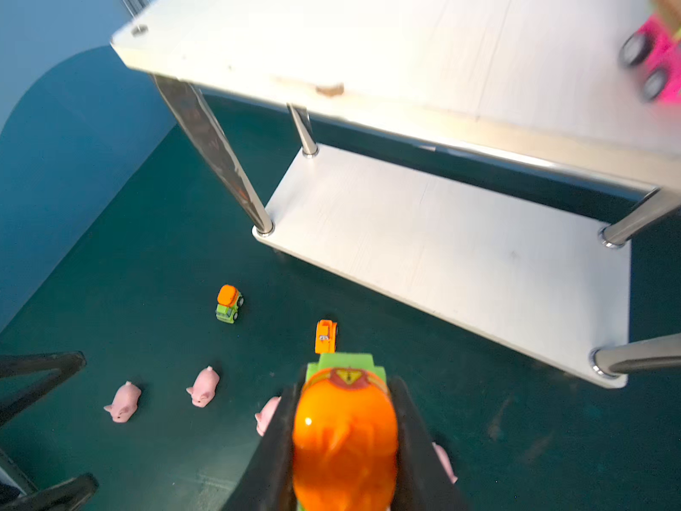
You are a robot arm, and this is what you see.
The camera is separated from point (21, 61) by 43.4 cm.
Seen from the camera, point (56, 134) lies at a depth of 50.4 cm.
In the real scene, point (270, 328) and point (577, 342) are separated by 40.3 cm, point to point.
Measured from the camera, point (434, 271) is 40.1 cm away.
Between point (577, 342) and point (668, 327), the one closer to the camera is point (577, 342).
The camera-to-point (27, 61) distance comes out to 44.1 cm.
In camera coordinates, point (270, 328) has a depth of 46.2 cm.
